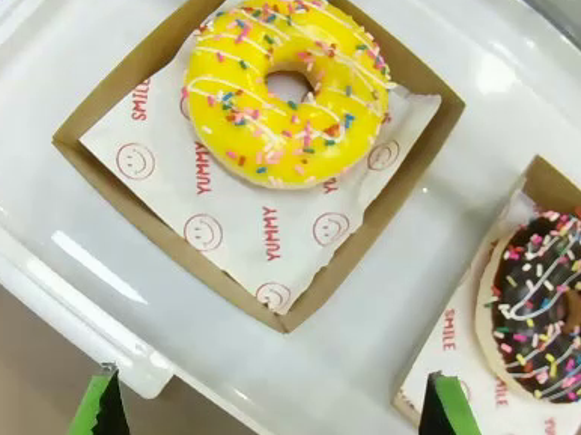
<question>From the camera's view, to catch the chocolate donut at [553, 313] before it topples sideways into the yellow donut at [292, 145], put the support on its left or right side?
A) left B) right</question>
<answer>A</answer>
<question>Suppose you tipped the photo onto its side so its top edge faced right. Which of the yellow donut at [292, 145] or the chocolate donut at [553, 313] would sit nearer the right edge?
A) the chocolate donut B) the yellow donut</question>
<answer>B</answer>
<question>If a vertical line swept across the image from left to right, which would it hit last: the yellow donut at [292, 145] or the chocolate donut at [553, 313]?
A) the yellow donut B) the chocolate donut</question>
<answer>B</answer>
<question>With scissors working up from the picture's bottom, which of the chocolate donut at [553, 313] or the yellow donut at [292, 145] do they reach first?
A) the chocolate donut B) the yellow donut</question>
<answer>A</answer>
